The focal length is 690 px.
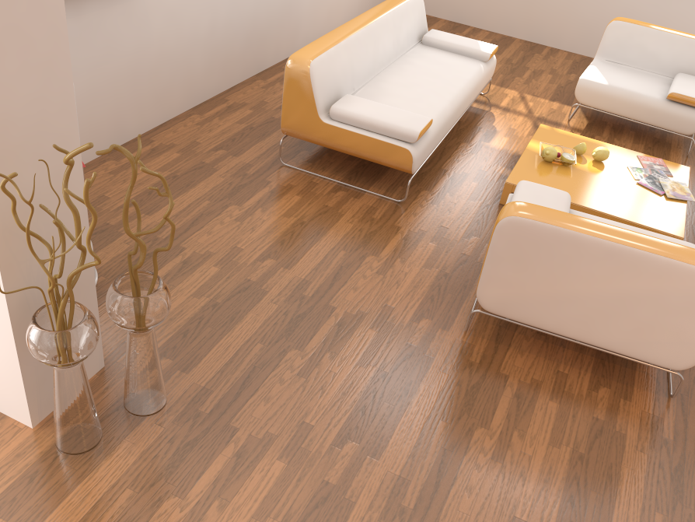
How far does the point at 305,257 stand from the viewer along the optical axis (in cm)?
336

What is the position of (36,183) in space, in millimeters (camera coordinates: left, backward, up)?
(889, -1988, 222)

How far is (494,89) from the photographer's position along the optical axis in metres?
5.58

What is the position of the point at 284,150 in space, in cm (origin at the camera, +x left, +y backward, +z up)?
(39, -425, 68)

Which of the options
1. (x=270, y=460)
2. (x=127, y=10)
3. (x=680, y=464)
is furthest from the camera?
(x=127, y=10)

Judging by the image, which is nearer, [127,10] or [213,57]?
[127,10]

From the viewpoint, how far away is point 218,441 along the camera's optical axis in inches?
95.0

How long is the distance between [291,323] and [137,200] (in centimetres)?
121

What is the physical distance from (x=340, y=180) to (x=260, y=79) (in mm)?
1530

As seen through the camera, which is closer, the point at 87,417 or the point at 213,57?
the point at 87,417

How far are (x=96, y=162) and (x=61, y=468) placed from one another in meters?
2.07

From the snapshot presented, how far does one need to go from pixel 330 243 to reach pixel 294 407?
1113 mm

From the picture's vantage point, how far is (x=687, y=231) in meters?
4.04

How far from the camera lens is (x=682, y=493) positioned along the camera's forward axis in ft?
8.08

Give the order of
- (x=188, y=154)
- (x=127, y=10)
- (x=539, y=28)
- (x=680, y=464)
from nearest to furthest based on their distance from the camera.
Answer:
(x=680, y=464) → (x=127, y=10) → (x=188, y=154) → (x=539, y=28)

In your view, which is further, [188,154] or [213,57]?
[213,57]

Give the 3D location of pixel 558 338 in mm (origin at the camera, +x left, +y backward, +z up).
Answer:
(-951, -3088, -350)

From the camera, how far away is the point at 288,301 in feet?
10.1

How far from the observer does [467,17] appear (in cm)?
695

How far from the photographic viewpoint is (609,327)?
274 centimetres

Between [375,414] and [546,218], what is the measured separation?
3.24 feet

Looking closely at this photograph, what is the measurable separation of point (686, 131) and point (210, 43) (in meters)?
3.35

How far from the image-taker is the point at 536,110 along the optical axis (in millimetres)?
5323
